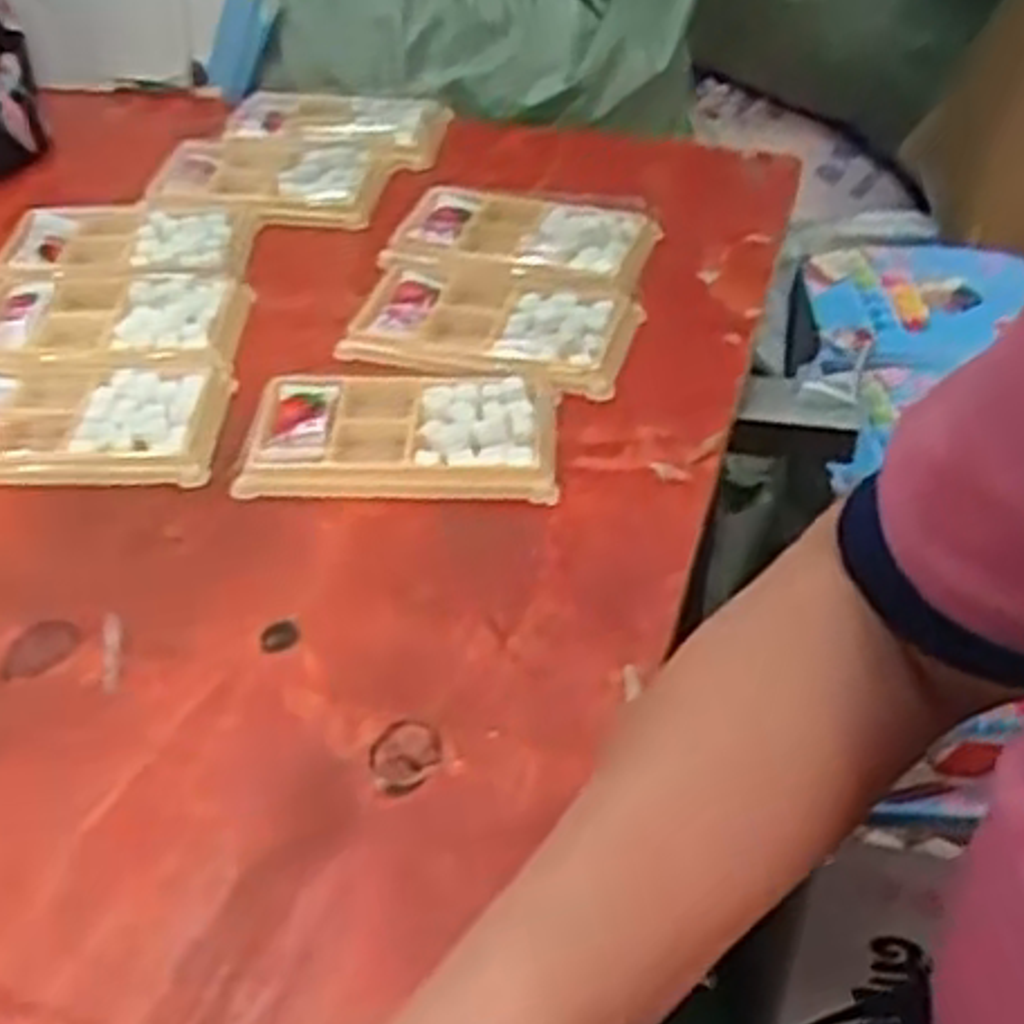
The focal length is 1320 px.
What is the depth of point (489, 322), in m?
0.641
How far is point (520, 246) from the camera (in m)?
0.701
